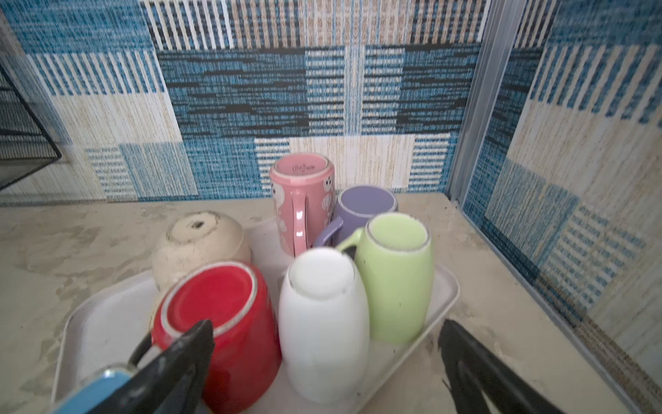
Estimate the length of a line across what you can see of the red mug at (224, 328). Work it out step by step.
Physical span ≈ 11.4 cm
Opposite edges: (182, 278), (271, 383)
Span in the image = √((271 − 182)² + (383 − 278)²) = 138 px
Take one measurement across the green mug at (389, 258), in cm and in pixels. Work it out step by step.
Physical span ≈ 11.7 cm
Opposite edges: (373, 217), (418, 332)
Span in the image = √((418 − 373)² + (332 − 217)²) = 123 px
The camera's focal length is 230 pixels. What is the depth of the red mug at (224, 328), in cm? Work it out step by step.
Depth = focal length × physical span / span in the image = 230 × 11.4 / 138 = 19.0 cm
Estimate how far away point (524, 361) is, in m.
0.221
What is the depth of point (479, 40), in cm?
39.5
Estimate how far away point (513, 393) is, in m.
0.060
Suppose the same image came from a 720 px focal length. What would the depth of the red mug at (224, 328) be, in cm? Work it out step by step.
Depth = focal length × physical span / span in the image = 720 × 11.4 / 138 = 59.5 cm
